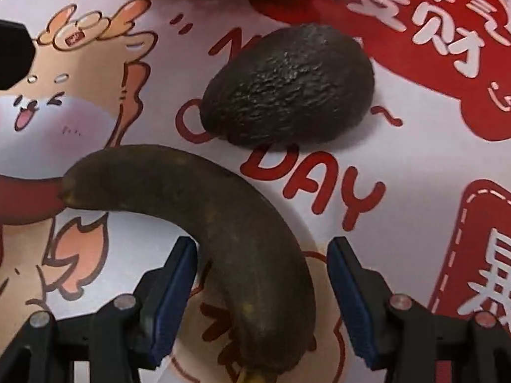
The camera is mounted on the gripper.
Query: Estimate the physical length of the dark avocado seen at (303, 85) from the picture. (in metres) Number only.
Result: 0.074
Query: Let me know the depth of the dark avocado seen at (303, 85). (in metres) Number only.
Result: 0.115
